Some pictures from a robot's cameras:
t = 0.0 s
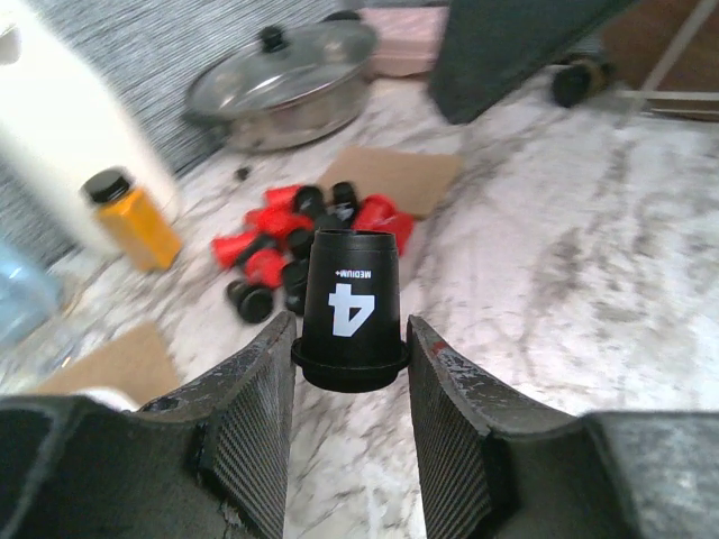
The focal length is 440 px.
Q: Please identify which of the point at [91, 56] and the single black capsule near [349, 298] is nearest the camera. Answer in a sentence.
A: Between the point at [91, 56] and the single black capsule near [349, 298], the one more in the foreground is the single black capsule near [349, 298].
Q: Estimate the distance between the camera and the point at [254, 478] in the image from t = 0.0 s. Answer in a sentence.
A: Looking through the camera, the point at [254, 478] in the image from t = 0.0 s is about 0.083 metres away.
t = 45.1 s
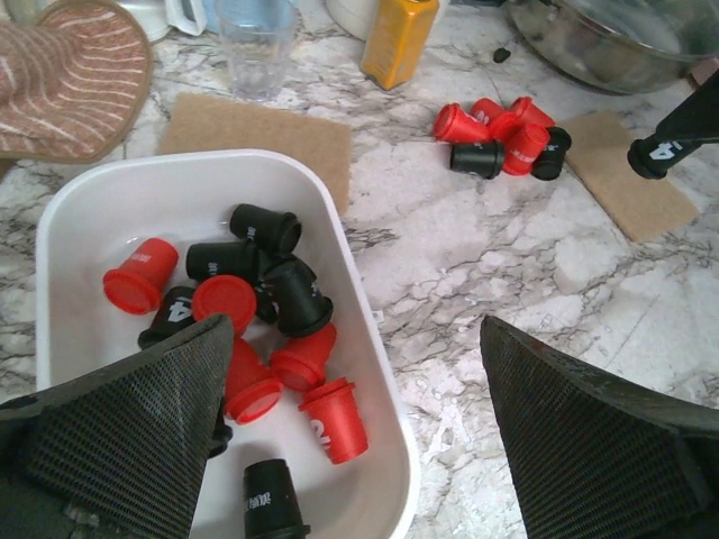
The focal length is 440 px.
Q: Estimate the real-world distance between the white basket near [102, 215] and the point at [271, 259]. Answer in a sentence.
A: The distance of the white basket near [102, 215] from the point at [271, 259] is about 0.107 metres.
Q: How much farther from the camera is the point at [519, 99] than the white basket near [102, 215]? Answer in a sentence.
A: The point at [519, 99] is farther from the camera than the white basket near [102, 215] by 0.157 metres.
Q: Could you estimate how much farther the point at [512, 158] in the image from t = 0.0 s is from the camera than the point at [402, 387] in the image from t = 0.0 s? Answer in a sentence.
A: How much farther the point at [512, 158] in the image from t = 0.0 s is than the point at [402, 387] in the image from t = 0.0 s from the camera: 0.152 metres.
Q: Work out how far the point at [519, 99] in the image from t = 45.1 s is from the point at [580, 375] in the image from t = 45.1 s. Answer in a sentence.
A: The Euclidean distance from the point at [519, 99] in the image from t = 45.1 s to the point at [580, 375] in the image from t = 45.1 s measures 0.402 metres.
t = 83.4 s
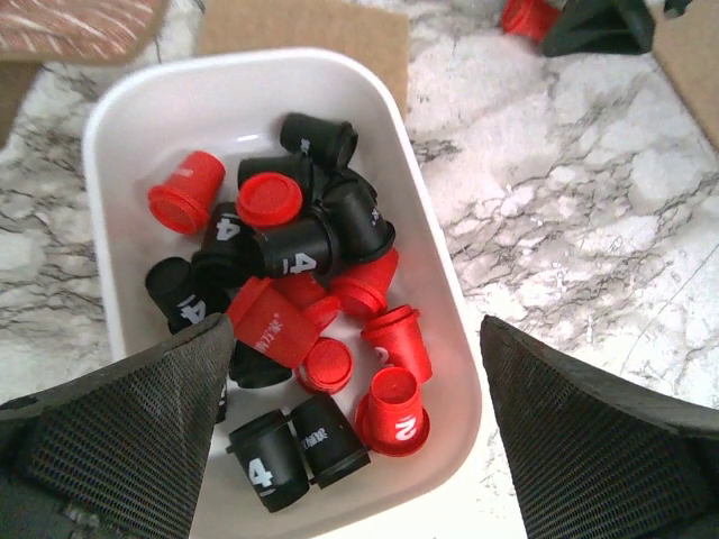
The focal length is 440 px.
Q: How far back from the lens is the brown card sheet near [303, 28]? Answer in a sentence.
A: The distance from the camera to the brown card sheet near [303, 28] comes out to 0.316 metres.
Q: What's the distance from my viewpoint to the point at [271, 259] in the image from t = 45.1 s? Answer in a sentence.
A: The photo places the point at [271, 259] in the image from t = 45.1 s at a depth of 0.294 metres.
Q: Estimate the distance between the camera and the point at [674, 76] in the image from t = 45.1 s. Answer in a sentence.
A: The point at [674, 76] in the image from t = 45.1 s appears at a camera distance of 0.479 metres.
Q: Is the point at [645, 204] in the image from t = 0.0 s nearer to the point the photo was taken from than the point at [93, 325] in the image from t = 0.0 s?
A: yes
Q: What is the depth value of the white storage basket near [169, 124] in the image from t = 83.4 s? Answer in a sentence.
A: The white storage basket near [169, 124] in the image from t = 83.4 s appears at a camera distance of 0.256 metres.
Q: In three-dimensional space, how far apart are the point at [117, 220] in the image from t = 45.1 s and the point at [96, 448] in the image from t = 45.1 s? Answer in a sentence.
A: The point at [117, 220] in the image from t = 45.1 s and the point at [96, 448] in the image from t = 45.1 s sit about 0.243 metres from each other.
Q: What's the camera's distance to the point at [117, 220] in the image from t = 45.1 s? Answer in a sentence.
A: Measured from the camera, the point at [117, 220] in the image from t = 45.1 s is 0.282 metres away.
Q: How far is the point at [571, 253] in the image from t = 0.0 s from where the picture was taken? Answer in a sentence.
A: From the lens, the point at [571, 253] in the image from t = 0.0 s is about 0.357 metres away.
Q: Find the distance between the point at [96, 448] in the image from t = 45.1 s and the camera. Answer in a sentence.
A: The distance from the camera to the point at [96, 448] in the image from t = 45.1 s comes out to 0.075 metres.
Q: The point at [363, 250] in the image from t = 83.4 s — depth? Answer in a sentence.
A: From the lens, the point at [363, 250] in the image from t = 83.4 s is about 0.245 metres away.
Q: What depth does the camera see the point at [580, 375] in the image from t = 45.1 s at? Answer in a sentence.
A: The depth of the point at [580, 375] in the image from t = 45.1 s is 0.091 metres.
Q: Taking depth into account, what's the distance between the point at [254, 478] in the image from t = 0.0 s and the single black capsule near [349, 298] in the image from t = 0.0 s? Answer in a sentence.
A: Going straight from the point at [254, 478] in the image from t = 0.0 s to the single black capsule near [349, 298] in the image from t = 0.0 s covers 0.050 metres.
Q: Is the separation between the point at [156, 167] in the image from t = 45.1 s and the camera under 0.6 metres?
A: yes
